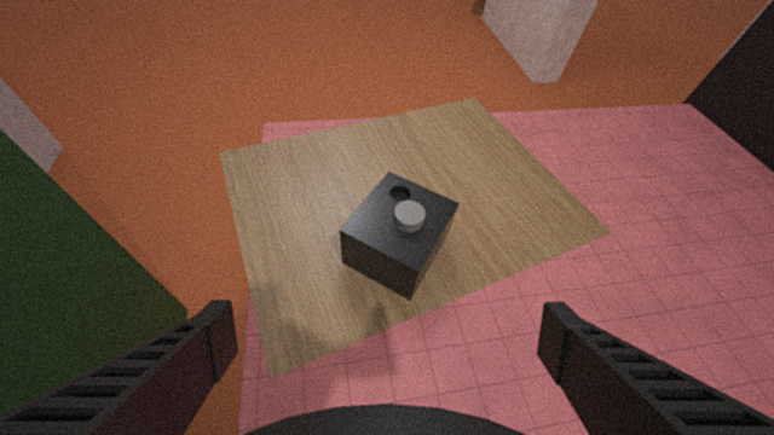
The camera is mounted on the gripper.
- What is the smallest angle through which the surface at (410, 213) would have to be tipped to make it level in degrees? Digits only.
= 0
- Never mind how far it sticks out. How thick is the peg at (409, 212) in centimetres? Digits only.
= 3.0
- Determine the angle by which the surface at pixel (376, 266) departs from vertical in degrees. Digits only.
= 0
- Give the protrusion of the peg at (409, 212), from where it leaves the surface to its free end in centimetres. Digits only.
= 1.3
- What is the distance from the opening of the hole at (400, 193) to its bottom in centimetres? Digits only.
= 1.1
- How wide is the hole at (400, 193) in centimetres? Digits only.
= 2.3
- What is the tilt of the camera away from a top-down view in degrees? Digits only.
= 38
